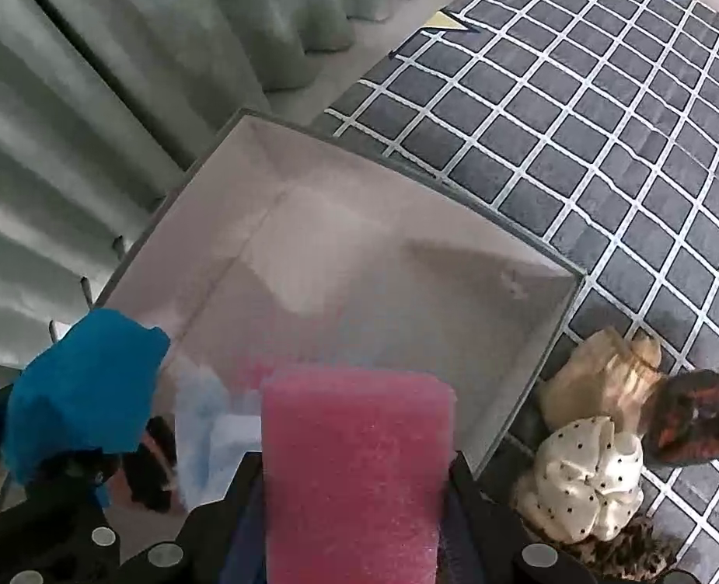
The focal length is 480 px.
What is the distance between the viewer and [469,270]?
27.9 centimetres

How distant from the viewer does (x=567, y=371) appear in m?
0.255

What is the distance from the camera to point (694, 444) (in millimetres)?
195

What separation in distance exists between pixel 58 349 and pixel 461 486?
14.1 centimetres

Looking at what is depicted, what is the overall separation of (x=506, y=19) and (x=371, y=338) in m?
0.310

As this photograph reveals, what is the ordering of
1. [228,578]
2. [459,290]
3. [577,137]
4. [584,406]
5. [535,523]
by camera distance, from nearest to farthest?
[228,578] < [535,523] < [584,406] < [459,290] < [577,137]

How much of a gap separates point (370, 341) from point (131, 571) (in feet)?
0.782

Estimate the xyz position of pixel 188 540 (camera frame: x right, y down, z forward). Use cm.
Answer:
(-3.1, 4.5, 7.5)

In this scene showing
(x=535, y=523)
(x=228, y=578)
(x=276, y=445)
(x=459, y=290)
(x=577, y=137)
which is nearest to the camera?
(x=228, y=578)

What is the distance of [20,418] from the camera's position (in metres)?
0.124

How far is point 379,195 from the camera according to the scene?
0.265 metres

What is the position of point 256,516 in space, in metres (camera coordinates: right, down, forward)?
(-0.023, 0.049, 0.094)

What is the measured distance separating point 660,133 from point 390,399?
1.173ft

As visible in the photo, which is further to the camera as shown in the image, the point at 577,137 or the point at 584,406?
the point at 577,137

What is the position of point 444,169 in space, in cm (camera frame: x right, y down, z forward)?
(6.0, -8.8, 33.1)

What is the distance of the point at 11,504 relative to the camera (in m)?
0.201

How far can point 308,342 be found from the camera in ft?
0.993

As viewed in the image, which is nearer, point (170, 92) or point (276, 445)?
point (276, 445)

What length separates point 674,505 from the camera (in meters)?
0.244

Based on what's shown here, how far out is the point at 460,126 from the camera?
34.0 cm

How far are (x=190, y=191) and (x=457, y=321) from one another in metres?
0.176

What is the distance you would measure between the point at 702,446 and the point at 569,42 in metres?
0.341
